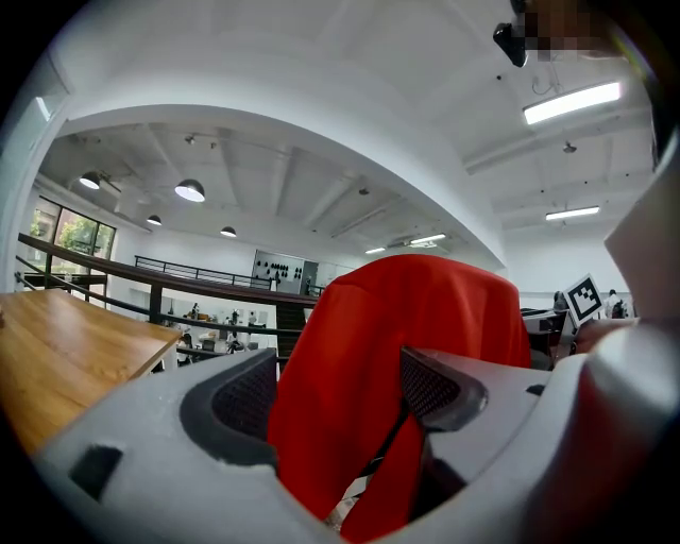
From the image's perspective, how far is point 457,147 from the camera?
2.058 metres

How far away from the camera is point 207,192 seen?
165.27 inches

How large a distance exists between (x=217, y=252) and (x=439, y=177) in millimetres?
7048

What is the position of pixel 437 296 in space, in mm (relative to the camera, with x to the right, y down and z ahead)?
(70, 19, 104)

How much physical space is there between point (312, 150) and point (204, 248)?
628.2 cm

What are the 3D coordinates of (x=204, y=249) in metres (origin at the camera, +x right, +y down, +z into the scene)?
(-5.189, -0.825, 5.059)

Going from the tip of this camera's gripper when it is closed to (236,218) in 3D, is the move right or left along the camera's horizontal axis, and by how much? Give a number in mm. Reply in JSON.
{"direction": "left", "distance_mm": 4016}

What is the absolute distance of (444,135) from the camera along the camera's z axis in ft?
6.339

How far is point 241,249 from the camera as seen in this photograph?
5.744 m

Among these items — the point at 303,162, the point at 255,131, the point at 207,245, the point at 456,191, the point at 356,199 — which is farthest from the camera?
the point at 207,245

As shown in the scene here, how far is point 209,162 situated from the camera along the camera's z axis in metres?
2.863

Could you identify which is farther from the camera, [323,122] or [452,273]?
[323,122]

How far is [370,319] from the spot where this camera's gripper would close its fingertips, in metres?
0.025

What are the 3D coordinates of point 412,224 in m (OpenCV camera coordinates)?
(2.462, -1.547, 5.003)

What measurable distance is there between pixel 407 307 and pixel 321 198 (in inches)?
203.45

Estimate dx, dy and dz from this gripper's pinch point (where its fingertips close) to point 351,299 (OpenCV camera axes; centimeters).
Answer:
(0.2, -2.8, 3.0)

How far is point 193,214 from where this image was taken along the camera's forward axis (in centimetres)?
457.5

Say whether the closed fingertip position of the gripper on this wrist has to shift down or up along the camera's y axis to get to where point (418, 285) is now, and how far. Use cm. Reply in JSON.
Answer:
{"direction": "up", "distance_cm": 4.2}

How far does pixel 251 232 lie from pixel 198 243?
2183 mm

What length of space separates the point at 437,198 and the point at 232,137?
3902mm

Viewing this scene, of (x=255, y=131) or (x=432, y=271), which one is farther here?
(x=255, y=131)

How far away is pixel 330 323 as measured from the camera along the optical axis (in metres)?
0.136

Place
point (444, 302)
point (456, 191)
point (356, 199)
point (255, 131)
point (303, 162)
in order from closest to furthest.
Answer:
point (444, 302) → point (255, 131) → point (456, 191) → point (303, 162) → point (356, 199)

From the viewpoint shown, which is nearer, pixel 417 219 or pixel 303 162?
pixel 303 162

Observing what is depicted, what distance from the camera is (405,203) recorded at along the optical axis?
394.3cm

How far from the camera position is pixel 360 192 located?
116.72 inches

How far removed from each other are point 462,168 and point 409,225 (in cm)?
287.2
